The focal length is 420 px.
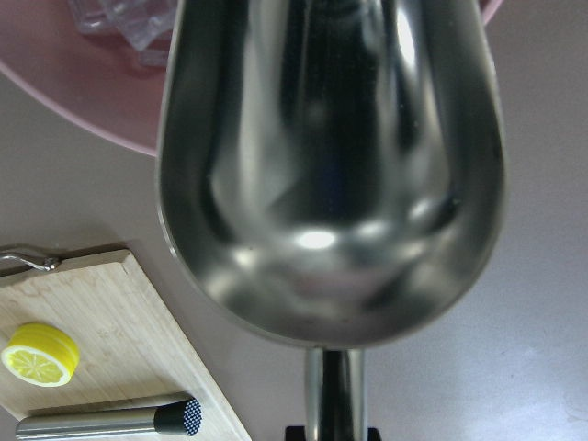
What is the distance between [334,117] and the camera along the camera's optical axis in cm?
13.4

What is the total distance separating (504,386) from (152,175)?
1.157 ft

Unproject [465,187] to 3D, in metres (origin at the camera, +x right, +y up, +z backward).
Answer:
(0.055, 0.010, -0.138)

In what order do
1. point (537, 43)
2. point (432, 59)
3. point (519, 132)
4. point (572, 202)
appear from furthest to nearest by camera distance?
point (572, 202)
point (519, 132)
point (537, 43)
point (432, 59)

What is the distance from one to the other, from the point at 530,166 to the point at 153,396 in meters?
0.378

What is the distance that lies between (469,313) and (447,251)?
0.228 meters

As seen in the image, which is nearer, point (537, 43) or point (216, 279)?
point (216, 279)

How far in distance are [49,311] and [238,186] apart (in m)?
0.298

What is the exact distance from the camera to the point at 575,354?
1.159ft

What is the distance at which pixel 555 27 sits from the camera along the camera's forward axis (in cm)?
21.6

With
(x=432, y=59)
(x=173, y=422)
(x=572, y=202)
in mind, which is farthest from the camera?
(x=173, y=422)

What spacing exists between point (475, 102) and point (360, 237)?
0.058m

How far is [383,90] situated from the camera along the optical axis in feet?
0.437

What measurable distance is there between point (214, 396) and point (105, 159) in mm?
250

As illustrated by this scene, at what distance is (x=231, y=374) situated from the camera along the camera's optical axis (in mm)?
408

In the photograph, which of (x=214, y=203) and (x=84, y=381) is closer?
(x=214, y=203)

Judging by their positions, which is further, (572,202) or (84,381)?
(84,381)

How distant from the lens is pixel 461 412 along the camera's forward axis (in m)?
0.414

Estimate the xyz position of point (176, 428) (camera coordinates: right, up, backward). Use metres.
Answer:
(-0.108, -0.192, -0.389)

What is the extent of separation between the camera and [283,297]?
0.428ft

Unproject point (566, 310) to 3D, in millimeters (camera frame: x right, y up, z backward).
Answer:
(209, -70, -326)

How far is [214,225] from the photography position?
0.445ft

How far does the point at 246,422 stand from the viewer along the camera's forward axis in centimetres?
45.6
